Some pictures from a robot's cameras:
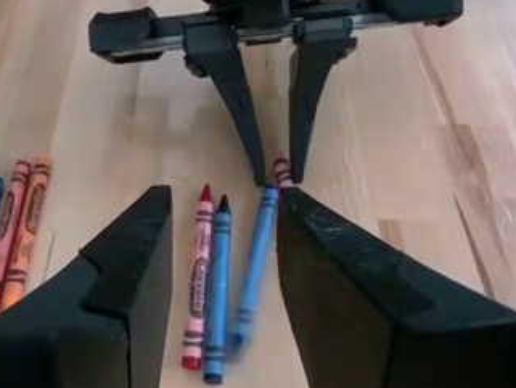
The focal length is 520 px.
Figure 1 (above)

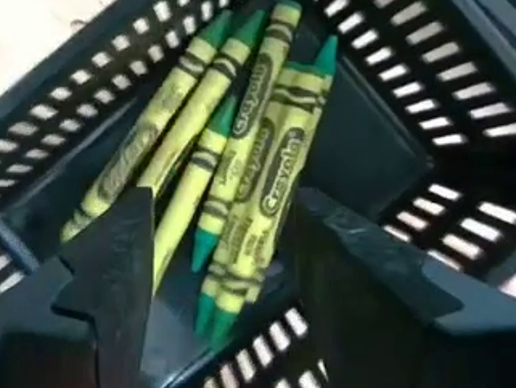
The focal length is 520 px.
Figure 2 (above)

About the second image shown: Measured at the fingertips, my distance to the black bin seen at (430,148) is 9.5 centimeters.
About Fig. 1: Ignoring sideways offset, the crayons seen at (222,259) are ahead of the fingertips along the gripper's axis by 11.5 centimeters.
